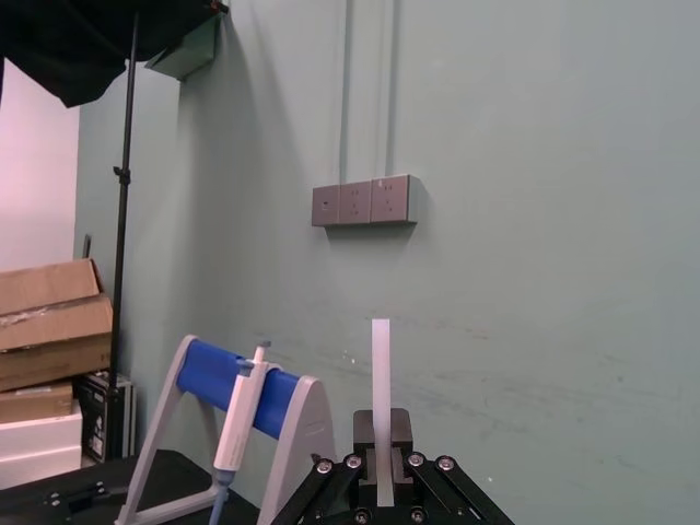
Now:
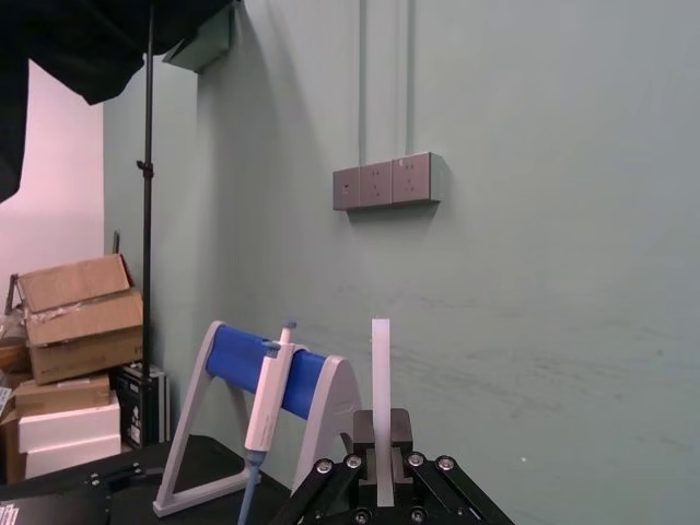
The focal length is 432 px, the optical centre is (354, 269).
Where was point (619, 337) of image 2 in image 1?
[583, 362]
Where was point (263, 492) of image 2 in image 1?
[230, 510]
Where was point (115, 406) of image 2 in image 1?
[77, 416]
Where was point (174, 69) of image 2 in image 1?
[156, 75]
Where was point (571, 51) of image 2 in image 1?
[545, 88]
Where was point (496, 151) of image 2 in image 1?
[472, 177]
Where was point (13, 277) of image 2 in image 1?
out of view
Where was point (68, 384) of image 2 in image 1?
[27, 392]
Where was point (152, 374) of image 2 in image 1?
[119, 384]
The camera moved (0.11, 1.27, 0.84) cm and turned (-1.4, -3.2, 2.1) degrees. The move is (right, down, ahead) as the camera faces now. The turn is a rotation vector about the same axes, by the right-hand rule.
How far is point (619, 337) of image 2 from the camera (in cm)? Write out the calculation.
In image 1: (583, 362)
Lens distortion: small
Corrected for the turn = (583, 362) rotated by (1.4, 3.2, -2.1) degrees = (617, 345)
Disparity in y = 345 - 337 = 8 px, too small to triangulate
Depth ~ 58.9 cm
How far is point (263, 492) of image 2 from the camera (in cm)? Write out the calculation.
In image 1: (230, 510)
Lens distortion: small
Corrected for the turn = (230, 510) rotated by (1.4, 3.2, -2.1) degrees = (266, 497)
Disparity in y = 497 - 492 = 5 px, too small to triangulate
Depth ~ 67.8 cm
